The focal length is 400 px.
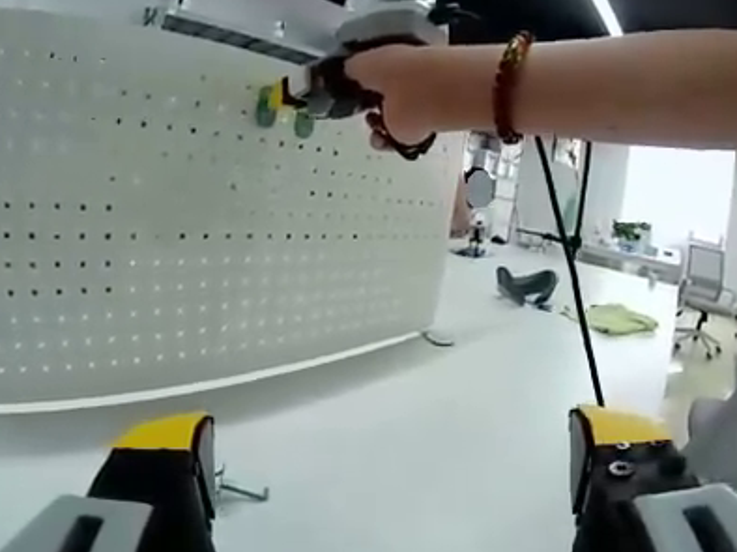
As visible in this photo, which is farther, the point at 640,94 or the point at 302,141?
the point at 302,141

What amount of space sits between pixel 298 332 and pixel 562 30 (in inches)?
169.54

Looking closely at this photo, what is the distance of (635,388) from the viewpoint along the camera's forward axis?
1.706 feet

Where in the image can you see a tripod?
(573, 270)

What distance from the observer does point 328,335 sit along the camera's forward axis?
53.8 centimetres

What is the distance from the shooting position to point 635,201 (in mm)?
4446

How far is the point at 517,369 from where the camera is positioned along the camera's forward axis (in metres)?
0.59

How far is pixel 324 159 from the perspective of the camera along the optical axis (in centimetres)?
45.0

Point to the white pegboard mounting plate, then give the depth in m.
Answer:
(135, 223), 0.321 m

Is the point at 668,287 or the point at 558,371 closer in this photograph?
the point at 558,371

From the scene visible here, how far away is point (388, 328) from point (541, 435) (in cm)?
29.4

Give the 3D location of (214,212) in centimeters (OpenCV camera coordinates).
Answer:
(-15.7, -6.1, 37.5)

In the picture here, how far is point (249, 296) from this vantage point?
0.43 metres

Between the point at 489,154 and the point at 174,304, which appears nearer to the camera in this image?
the point at 174,304

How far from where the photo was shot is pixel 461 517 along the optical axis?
0.28 metres

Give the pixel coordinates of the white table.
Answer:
[393, 448]

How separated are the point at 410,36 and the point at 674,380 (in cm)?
296.3

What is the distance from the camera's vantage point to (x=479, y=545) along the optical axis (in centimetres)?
25.1

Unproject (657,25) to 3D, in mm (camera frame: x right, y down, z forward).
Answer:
(2729, -2274, 2394)

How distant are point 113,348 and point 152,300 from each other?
68mm
